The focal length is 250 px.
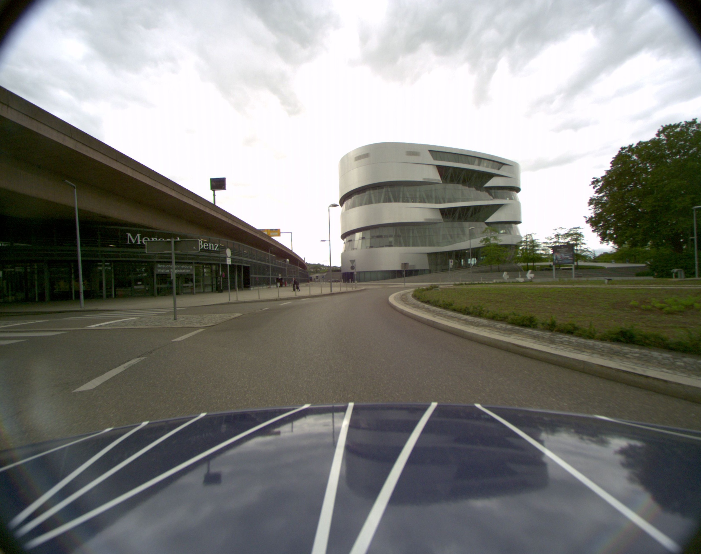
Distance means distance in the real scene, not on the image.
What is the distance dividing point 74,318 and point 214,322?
918 cm

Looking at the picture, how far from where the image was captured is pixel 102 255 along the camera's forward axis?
2368cm

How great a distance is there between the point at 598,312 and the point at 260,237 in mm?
50351

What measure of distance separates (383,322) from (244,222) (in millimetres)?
40019

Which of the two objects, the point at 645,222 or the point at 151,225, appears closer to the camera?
the point at 151,225

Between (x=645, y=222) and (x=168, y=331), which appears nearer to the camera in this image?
(x=168, y=331)

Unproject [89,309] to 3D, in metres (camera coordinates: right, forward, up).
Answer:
(-17.96, 16.86, -2.02)

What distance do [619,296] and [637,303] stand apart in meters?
1.51

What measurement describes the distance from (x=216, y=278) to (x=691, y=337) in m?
42.7

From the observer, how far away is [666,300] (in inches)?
301

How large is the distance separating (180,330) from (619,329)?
1238 centimetres

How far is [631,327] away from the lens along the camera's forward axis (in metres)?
5.48

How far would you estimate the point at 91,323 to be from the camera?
1038 centimetres

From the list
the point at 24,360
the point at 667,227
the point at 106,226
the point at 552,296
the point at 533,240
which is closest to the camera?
the point at 24,360

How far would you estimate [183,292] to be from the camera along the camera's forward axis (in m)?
31.6

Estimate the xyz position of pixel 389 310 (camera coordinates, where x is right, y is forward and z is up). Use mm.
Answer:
(1642, 10833, -1362)

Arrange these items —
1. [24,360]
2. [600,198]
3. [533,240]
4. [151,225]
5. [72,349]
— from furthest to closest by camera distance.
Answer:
[533,240], [600,198], [151,225], [72,349], [24,360]

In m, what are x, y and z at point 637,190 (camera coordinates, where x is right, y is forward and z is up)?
(43.42, 37.40, 13.63)

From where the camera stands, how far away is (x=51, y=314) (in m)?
15.5

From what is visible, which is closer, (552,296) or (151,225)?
(552,296)

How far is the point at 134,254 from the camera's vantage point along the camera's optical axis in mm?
25091

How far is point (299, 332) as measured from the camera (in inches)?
297

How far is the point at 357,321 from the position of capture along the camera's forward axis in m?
9.19
